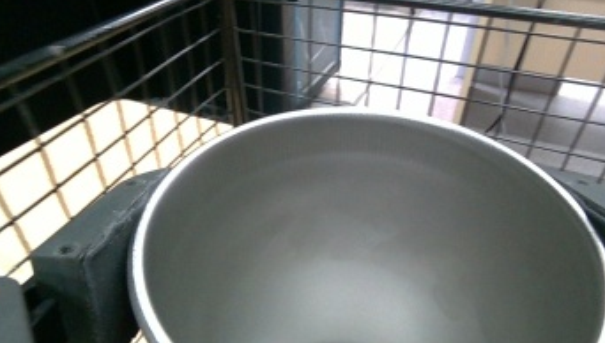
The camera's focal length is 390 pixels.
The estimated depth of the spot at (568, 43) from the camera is 1142 millimeters.
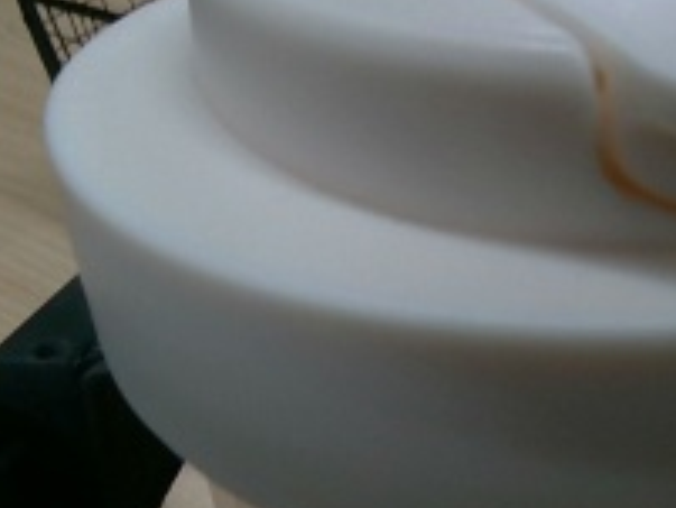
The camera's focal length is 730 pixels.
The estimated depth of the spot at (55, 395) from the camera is 71 millimeters.
